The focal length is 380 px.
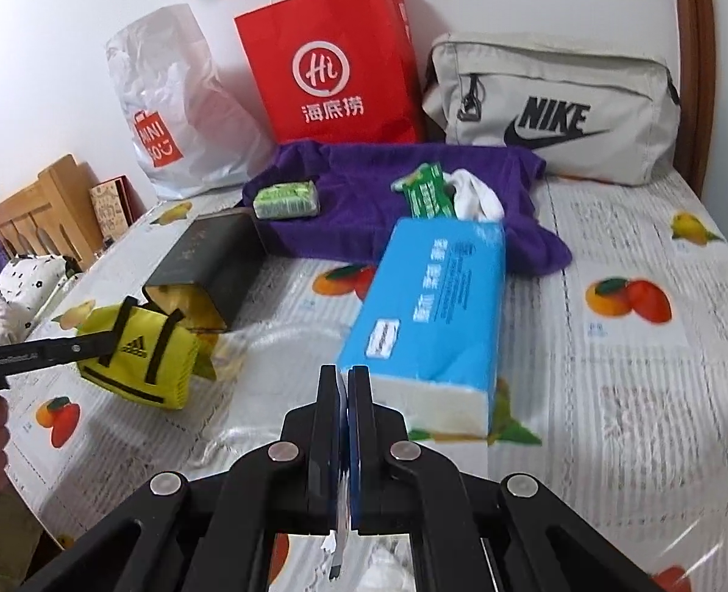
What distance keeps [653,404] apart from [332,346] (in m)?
0.25

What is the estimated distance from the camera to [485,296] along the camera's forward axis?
8.67 inches

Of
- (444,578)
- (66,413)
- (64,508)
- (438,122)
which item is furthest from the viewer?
(438,122)

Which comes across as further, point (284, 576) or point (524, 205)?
point (524, 205)

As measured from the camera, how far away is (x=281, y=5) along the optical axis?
15.66 inches

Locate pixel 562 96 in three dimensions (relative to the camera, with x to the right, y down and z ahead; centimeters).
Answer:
(24.4, -23.6, 36.2)

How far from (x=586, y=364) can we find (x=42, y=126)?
4.549ft

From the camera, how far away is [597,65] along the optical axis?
33.6 centimetres

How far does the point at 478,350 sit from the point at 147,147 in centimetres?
59.8

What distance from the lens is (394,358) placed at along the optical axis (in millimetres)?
201

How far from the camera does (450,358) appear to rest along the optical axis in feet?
0.64

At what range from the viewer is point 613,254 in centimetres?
30.0

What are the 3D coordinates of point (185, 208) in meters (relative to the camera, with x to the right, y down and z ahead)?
(-0.297, -0.145, 0.565)

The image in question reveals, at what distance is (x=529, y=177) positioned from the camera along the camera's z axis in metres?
0.39

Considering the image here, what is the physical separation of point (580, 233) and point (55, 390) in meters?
0.58

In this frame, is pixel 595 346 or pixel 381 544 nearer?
pixel 381 544

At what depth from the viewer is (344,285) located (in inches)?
13.57

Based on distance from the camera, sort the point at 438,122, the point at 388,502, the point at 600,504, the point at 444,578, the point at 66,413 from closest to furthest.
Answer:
the point at 444,578 < the point at 388,502 < the point at 600,504 < the point at 66,413 < the point at 438,122

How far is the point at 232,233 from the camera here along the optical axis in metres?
0.34

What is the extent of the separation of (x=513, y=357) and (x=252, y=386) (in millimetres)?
194

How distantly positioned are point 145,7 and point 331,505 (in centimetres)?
87.9

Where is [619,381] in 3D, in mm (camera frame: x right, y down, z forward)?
(177, 60, 211)

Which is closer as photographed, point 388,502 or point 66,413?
point 388,502
